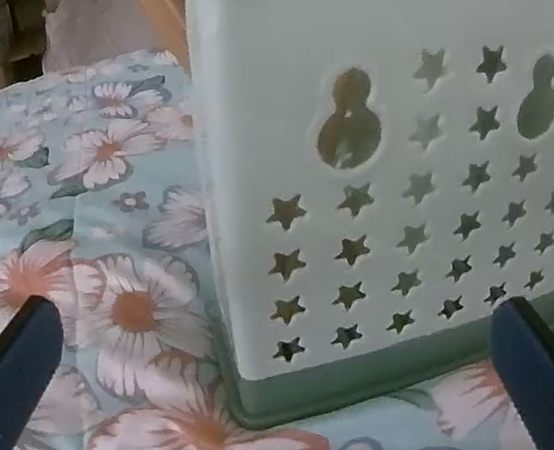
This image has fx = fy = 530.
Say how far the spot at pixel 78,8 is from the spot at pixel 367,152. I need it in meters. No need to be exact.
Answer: 1.35 meters
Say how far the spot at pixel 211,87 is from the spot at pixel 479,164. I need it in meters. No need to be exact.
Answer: 0.08 meters
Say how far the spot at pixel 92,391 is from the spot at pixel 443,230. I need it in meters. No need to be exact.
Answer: 0.14 meters
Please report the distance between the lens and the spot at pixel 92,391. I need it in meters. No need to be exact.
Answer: 0.19 meters
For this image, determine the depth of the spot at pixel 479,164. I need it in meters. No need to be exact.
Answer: 0.15 meters
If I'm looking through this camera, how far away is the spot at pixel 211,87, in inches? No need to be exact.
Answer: 5 inches
